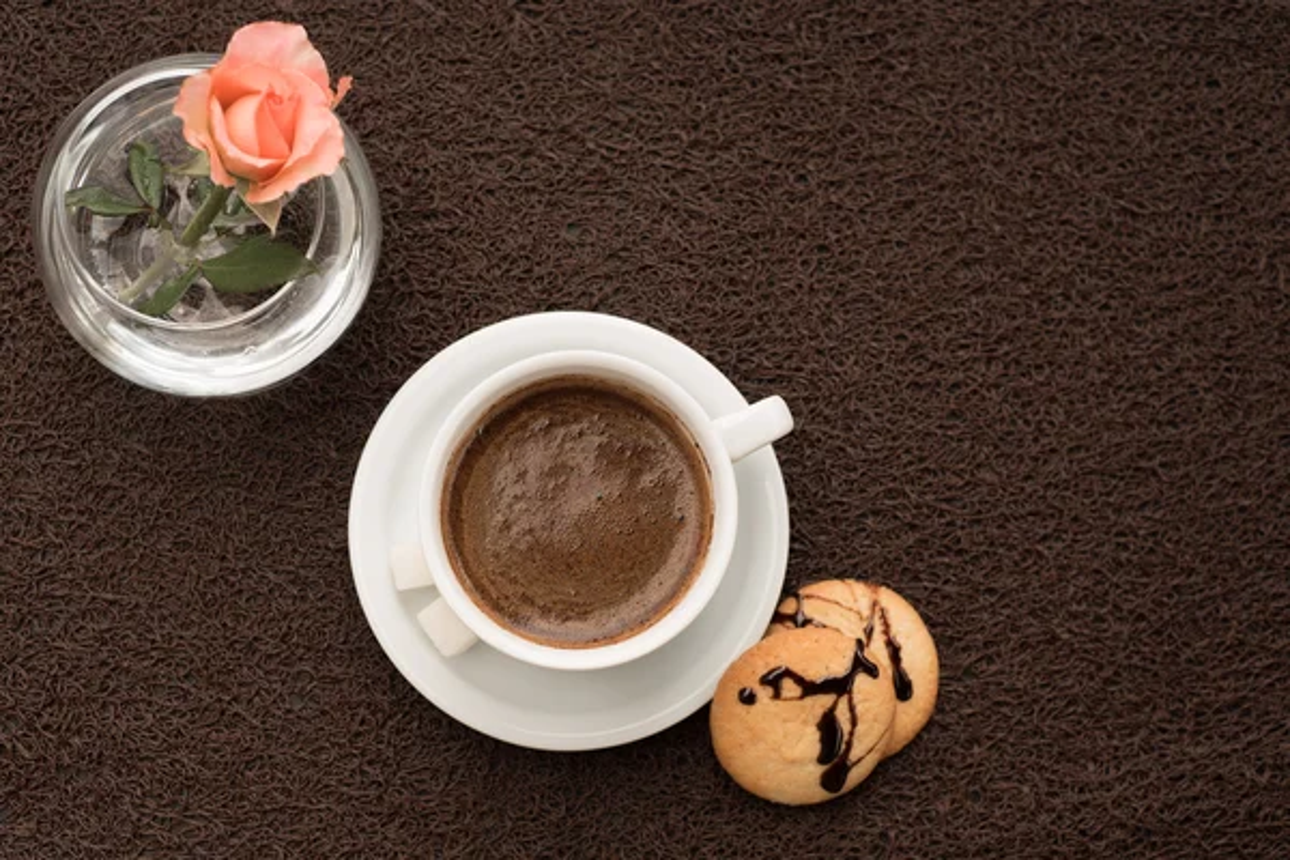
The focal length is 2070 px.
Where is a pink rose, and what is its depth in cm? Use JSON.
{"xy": [265, 112], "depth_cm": 59.2}
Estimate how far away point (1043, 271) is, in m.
0.759
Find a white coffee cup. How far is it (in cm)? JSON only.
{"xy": [631, 377], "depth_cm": 66.4}
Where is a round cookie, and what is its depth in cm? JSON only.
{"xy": [803, 717], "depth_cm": 70.2}
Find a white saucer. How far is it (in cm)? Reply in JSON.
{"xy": [517, 682], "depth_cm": 69.1}
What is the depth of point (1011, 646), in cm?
75.5
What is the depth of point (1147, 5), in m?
0.765
